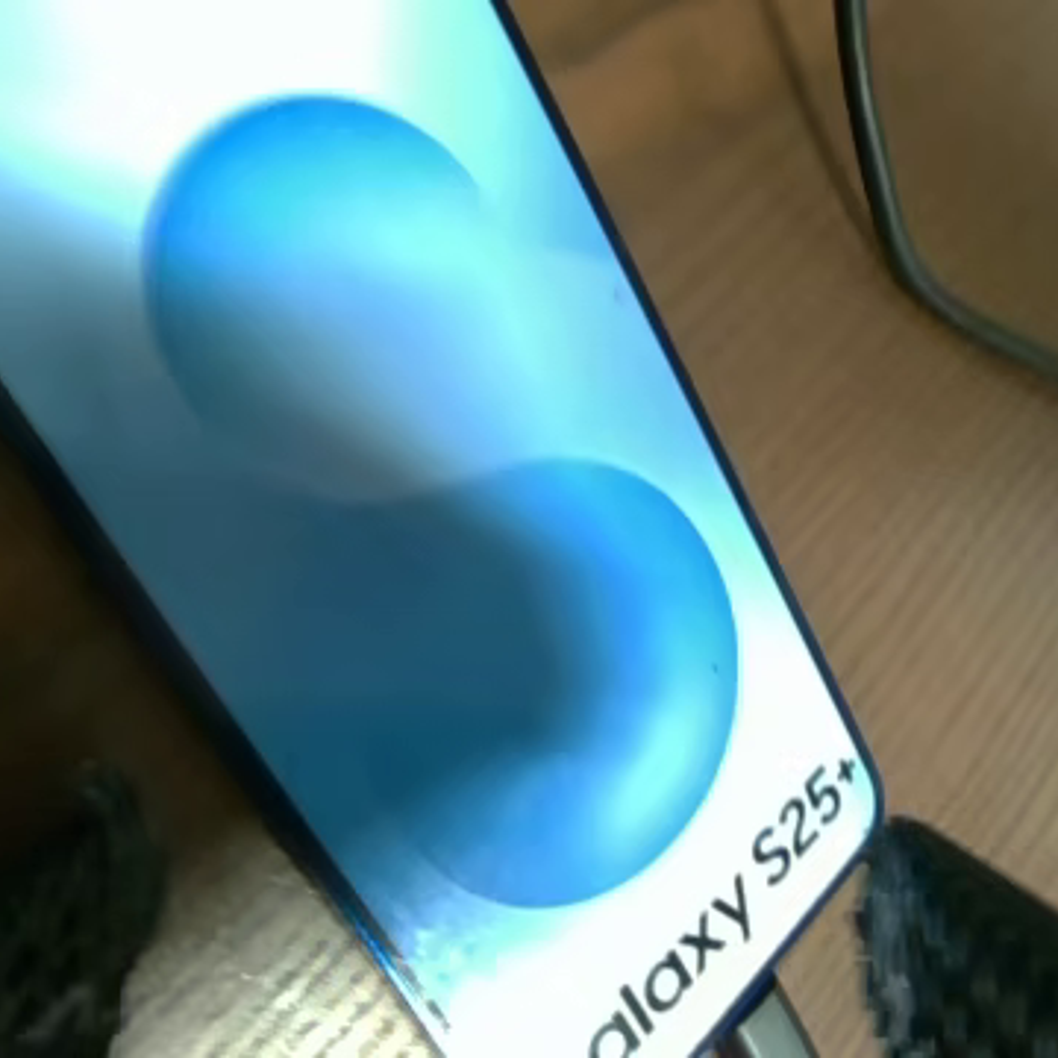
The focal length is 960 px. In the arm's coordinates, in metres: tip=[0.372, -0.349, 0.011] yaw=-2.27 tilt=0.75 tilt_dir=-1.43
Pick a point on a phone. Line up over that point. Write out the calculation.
Phone: at (233, 207)
Going straight down, the gripper lands at: (426, 837)
Gap right in the image ≈ -0.024 m
Gap up in the image ≈ 0.067 m
Image right, in the arm's axes = (cos(yaw), sin(yaw)) = (cos(-2.27), sin(-2.27)) = (-0.644, -0.765)
Image up, in the arm's axes = (-sin(yaw), cos(yaw)) = (0.765, -0.644)
Move = gap right × image right + gap up × image up = -0.024 × (-0.644, -0.765) + 0.067 × (0.765, -0.644) = (0.067, -0.025) m
New position = tip + move = (0.372, -0.349) + (0.067, -0.025) = (0.439, -0.374) m
Distance to move = √(0.067² + (-0.025)²) = 0.072 m
Already lined up (within 0.02 m)? 0.072 ≥ 0.02, so no
